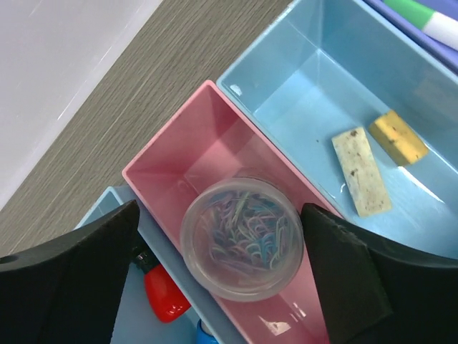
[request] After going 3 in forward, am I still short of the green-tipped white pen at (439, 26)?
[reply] Yep.
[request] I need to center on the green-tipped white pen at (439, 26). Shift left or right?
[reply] Going by the photo, right.
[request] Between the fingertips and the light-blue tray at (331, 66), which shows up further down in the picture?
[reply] The fingertips are further down in the picture.
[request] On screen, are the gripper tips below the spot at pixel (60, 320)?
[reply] Nope.
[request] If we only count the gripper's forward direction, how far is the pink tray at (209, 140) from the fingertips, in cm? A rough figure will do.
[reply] 6 cm or so.
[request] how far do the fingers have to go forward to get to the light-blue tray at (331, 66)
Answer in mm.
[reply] 98 mm forward.
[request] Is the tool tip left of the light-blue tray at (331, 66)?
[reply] Yep.
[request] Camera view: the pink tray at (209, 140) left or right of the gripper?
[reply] My answer: left.
